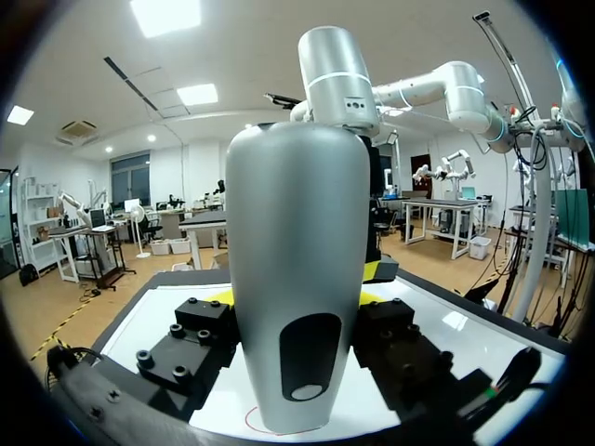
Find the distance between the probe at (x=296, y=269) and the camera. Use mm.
Approximately 63 millimetres.
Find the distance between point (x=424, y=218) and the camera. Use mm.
Approximately 3086 millimetres.
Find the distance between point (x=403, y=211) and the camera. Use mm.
Approximately 4270 millimetres.
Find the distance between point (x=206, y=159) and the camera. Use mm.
Approximately 4472 millimetres.
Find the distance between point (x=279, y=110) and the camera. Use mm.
Approximately 3467 millimetres.
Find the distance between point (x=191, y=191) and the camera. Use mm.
Approximately 4482 millimetres.
